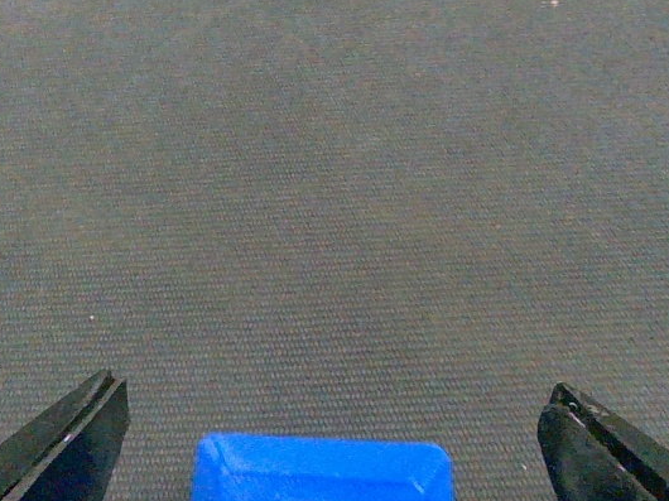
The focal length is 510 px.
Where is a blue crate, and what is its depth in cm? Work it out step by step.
Pixel: (268, 495)
Edge pixels: (192, 493), (452, 493)
Size in pixels = 452 - 192 = 260 px
True size ≈ 4.5 cm
Distance from the camera = focal length · true size / size in pixels = 510 · 4.5 / 260 = 8.8 cm
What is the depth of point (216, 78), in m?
0.22
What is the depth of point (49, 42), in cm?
23.5
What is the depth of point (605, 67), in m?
0.21
